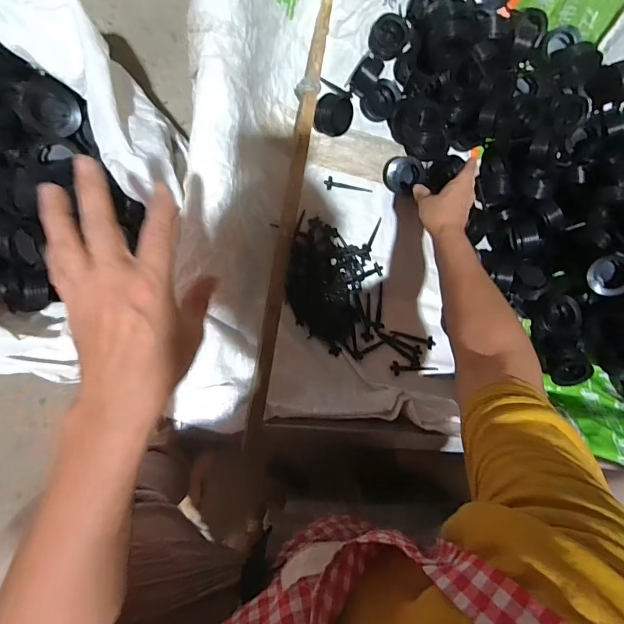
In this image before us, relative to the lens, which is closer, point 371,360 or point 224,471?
point 371,360

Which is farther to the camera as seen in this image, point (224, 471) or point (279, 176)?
point (224, 471)

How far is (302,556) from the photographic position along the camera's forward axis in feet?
1.013

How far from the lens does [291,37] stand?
0.595m

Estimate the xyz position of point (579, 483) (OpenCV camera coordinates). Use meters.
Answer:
(0.170, 0.107, 0.258)

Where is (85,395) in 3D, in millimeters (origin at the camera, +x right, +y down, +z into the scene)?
(-135, 49, 249)

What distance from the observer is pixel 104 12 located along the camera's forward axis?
2.109 feet

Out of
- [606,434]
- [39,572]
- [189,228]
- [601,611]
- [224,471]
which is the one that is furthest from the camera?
[224,471]

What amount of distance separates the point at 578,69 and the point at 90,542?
2.784ft

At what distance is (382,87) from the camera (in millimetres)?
625

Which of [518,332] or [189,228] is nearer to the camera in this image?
[518,332]

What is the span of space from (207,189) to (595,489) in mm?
435

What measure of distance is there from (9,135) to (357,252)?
1.677 feet

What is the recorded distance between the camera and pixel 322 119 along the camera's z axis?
1.919ft

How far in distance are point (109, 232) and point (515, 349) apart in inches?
13.54

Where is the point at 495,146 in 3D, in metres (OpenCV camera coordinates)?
(0.299, -0.270, 0.636)

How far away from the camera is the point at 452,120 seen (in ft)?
2.036

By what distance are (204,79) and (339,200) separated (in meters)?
0.270

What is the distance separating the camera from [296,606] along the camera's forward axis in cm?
27.3

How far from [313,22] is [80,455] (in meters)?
0.663

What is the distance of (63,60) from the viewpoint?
477 mm

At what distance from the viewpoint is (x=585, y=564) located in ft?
0.670

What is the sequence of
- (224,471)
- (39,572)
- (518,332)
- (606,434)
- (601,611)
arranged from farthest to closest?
(224,471) > (606,434) > (518,332) > (39,572) > (601,611)
